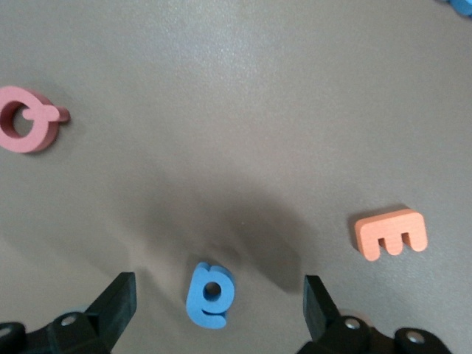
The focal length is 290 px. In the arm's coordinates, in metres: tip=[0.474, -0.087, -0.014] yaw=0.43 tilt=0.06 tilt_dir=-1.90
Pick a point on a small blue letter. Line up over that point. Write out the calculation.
Small blue letter: at (207, 307)
Where the gripper would land: (220, 288)
Error right in the image: about -0.005 m
Error up in the image: about -0.004 m
Image right, in the arm's axes = (cos(yaw), sin(yaw)) = (cos(0.43), sin(0.43)) = (0.909, 0.417)
Image up, in the arm's axes = (-sin(yaw), cos(yaw)) = (-0.417, 0.909)
Move = error right * image right + error up * image up = -0.005 * (0.909, 0.417) + (-0.004) * (-0.417, 0.909) = (-0.003, -0.006) m
Target = tip + move = (0.474, -0.087) + (-0.003, -0.006) = (0.471, -0.093) m
Distance to move = sqrt((-0.003)^2 + (-0.006)^2) = 0.007 m
Lined up before moving (within 0.02 m)? 0.007 < 0.02, so yes
